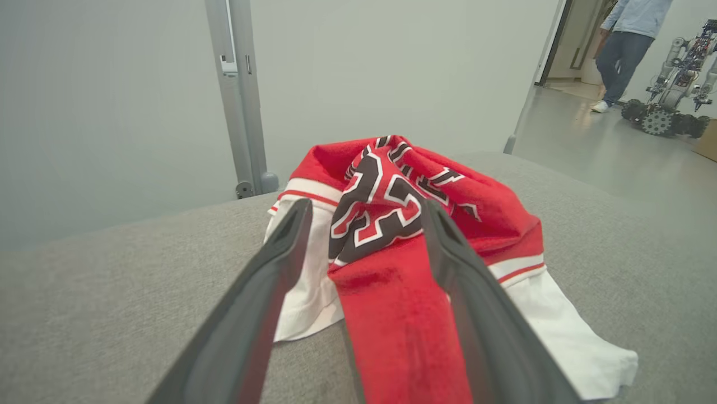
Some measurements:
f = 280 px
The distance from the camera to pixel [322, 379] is 0.155 m.
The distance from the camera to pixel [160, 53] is 0.425 m.
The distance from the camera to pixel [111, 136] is 0.444 m.
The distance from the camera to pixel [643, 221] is 0.360 m.
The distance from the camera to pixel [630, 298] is 0.239 m.
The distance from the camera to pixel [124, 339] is 0.161 m.
